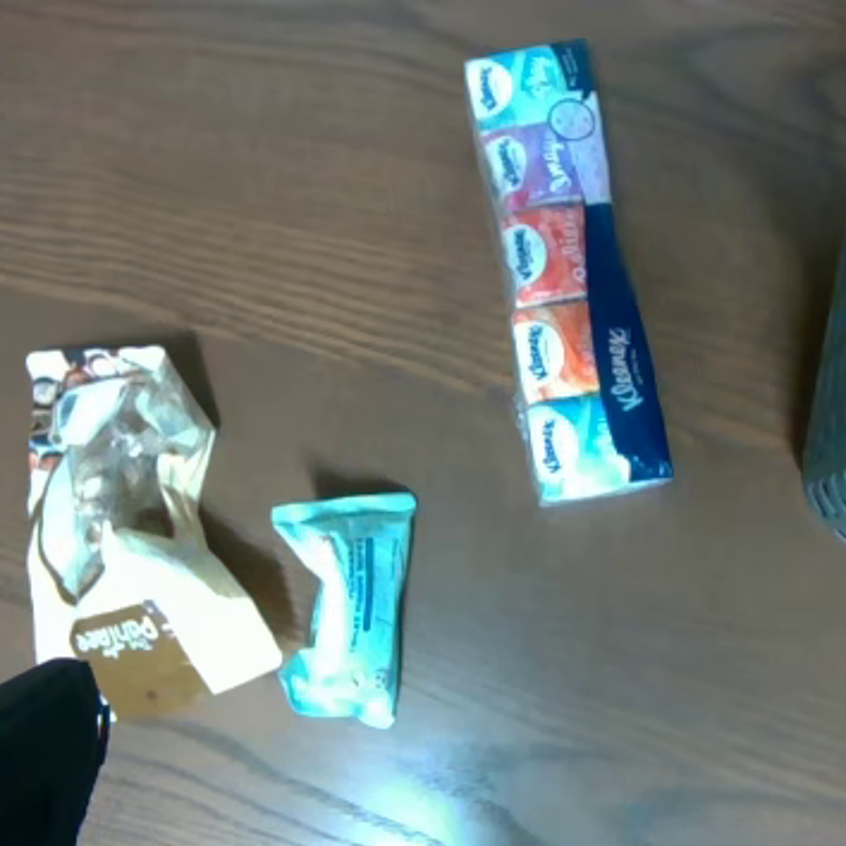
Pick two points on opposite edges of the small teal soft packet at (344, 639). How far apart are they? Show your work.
Actual size: about 11.8 cm
Edges: (344, 498), (344, 715)
Size in the image = 715 - 498 = 217 px
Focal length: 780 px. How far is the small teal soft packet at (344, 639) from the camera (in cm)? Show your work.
Distance = focal length * actual size / size in the image = 780 * 11.8 / 217 = 42.4 cm
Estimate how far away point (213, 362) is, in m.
0.495
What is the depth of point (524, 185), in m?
0.438
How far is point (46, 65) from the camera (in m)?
0.545
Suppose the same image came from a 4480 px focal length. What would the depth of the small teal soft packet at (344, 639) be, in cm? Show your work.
Distance = focal length * actual size / size in the image = 4480 * 11.8 / 217 = 243.6 cm
